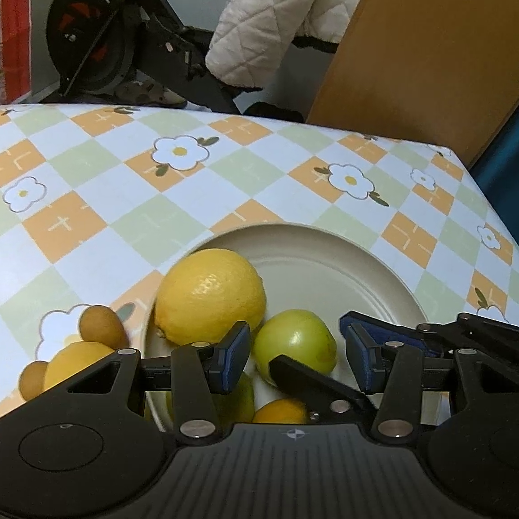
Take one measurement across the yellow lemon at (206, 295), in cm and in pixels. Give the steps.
Real size ≈ 6.0 cm
Endpoints: (156, 299), (264, 292)
Size in pixels = √((264 - 156)² + (299 - 292)²) = 108 px
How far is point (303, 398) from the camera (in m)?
0.146
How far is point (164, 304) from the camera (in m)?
0.168
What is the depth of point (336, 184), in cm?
34.6
